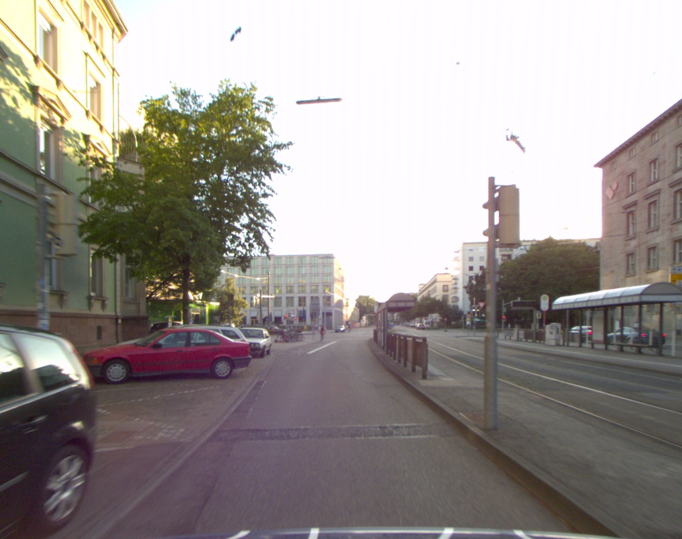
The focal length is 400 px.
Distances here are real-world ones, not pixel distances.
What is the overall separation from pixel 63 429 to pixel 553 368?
16052 mm

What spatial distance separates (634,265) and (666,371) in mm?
37470

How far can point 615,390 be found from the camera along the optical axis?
9.89 meters

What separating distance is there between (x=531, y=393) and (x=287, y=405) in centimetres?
588

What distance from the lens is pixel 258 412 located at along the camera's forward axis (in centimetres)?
721

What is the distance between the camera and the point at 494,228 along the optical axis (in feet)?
17.1

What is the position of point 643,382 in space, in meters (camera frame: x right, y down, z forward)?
(8.43, 3.26, 11.37)

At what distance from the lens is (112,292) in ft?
59.6

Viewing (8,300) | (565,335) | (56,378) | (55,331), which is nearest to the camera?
(56,378)

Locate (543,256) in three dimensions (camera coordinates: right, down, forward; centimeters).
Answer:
(3887, -171, 8135)

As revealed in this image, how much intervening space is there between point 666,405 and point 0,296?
16770 millimetres

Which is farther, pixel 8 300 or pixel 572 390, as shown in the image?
pixel 8 300

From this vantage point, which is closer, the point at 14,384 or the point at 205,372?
the point at 14,384

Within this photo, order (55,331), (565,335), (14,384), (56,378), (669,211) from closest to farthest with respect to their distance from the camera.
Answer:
(14,384), (56,378), (55,331), (565,335), (669,211)

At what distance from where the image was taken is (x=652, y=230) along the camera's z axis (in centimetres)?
4085

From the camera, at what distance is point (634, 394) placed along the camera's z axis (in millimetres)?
9398

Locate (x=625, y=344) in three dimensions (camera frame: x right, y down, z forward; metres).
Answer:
(13.85, 3.82, 20.13)

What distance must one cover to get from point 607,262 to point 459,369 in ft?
140

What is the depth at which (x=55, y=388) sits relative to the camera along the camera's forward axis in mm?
2892

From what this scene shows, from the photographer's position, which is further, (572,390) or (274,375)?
(274,375)

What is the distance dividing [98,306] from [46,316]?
407 cm

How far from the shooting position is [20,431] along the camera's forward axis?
230cm

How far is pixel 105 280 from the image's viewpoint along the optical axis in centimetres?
1746
